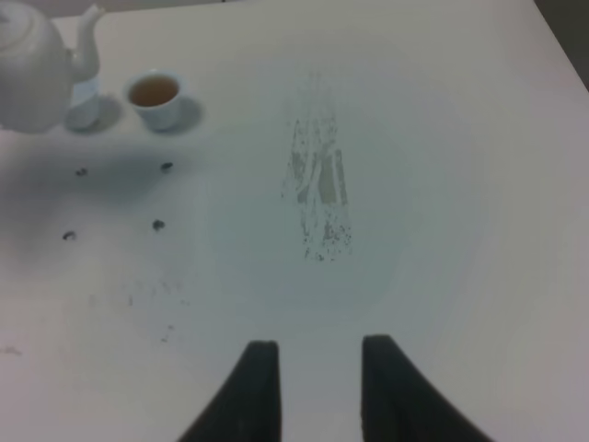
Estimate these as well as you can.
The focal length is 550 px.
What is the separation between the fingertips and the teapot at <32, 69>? Approximately 34.0 centimeters.
